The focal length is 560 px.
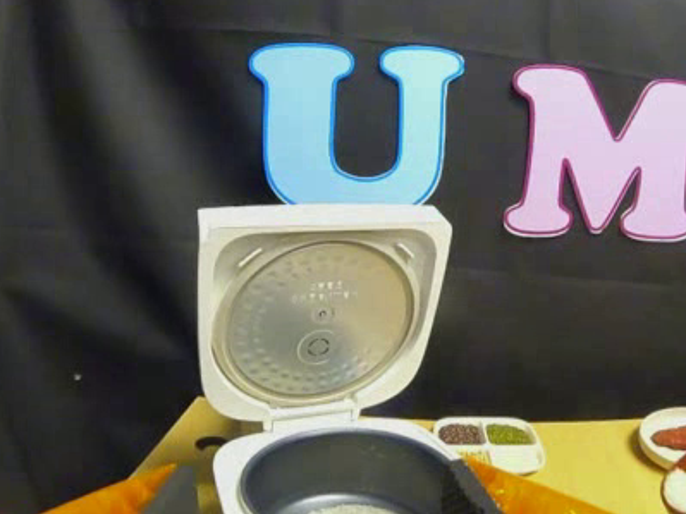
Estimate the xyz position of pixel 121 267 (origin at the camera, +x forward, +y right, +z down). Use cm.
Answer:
(88.2, -37.6, 2.4)

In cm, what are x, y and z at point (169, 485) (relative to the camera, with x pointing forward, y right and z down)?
(13.2, -4.5, 7.1)

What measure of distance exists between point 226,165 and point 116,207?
0.206 m

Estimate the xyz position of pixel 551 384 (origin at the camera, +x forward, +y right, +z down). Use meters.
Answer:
(0.902, 0.368, 0.258)

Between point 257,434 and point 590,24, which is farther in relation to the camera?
point 590,24

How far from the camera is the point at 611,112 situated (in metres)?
0.800

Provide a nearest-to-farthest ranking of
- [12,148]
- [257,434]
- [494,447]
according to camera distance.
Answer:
1. [257,434]
2. [494,447]
3. [12,148]

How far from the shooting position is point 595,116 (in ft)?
2.633

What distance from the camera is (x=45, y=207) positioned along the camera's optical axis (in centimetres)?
84.2

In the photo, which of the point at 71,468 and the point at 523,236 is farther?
the point at 71,468

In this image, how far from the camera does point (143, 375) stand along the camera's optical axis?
939 millimetres

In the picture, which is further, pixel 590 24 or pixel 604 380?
pixel 604 380

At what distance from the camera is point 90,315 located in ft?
2.945

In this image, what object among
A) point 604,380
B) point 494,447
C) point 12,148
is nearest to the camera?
point 494,447

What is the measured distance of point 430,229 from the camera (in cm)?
50.7

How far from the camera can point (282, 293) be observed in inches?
19.53

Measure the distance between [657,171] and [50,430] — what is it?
4.037 feet

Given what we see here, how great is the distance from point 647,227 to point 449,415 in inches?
19.69

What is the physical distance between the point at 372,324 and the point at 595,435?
1.648 ft

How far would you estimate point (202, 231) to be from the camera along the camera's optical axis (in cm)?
43.9

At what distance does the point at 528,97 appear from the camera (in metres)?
0.804

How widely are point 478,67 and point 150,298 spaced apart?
694 millimetres

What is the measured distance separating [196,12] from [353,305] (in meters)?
0.611
